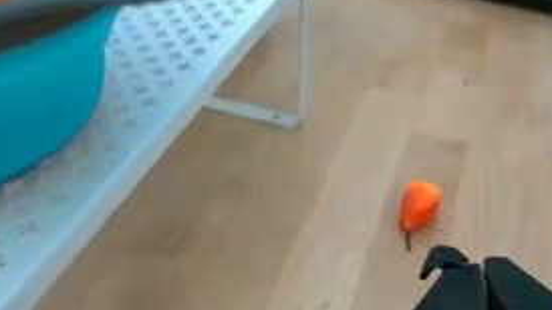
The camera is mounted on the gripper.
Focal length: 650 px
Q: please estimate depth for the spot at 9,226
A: approximately 23.8 cm
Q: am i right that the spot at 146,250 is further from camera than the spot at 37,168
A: yes
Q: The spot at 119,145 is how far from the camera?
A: approximately 27.5 cm
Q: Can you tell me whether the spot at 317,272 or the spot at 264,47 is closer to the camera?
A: the spot at 317,272
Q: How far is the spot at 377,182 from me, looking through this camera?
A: approximately 47.0 cm
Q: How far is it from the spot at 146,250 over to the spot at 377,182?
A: approximately 16.3 cm
